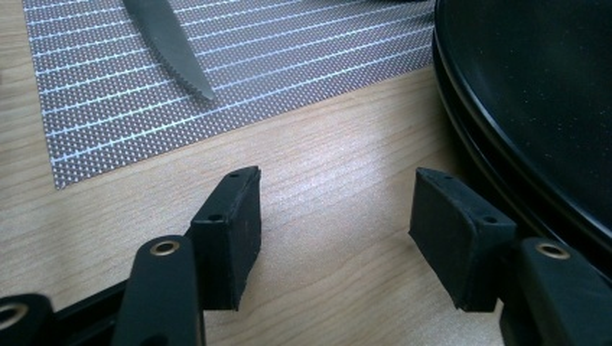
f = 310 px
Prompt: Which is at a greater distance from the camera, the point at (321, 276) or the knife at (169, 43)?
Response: The knife at (169, 43).

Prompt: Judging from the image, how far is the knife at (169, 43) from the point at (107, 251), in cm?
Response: 10.0 centimeters.

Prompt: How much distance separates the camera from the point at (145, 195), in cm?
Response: 11.1 centimeters.

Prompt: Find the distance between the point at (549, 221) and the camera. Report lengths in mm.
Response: 89 millimeters.

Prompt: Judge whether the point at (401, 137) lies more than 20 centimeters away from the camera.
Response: Nope.

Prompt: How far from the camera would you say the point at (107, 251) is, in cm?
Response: 9.9 centimeters.

